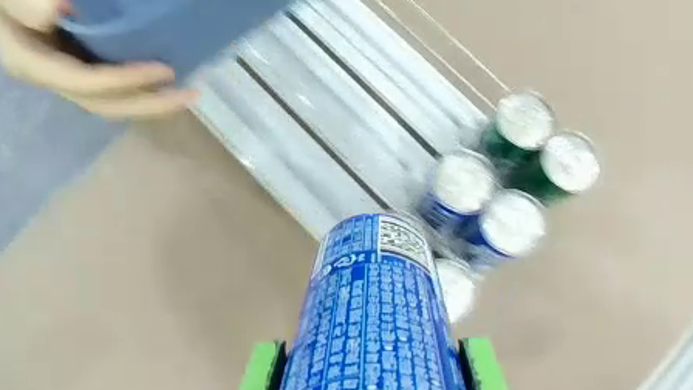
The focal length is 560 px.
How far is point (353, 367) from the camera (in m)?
0.12
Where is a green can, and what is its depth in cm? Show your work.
Position in the image: (563, 172)
Edge pixels: (540, 151), (579, 193)
Span in pixels = sqrt((579 - 540)^2 + (193 - 151)^2) = 57 px
Actual span: about 4.7 cm
Depth = focal length * actual span / span in pixels = 560 * 4.7 / 57 = 46.2 cm
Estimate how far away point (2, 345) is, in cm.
51.7
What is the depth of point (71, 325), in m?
0.53
